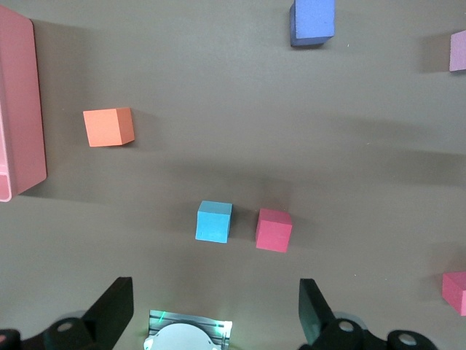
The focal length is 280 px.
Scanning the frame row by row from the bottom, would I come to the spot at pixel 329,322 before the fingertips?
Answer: yes
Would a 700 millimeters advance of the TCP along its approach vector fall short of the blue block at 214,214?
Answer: no
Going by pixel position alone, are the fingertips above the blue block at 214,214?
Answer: no
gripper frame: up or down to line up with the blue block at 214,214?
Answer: down
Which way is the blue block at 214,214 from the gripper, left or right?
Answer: left
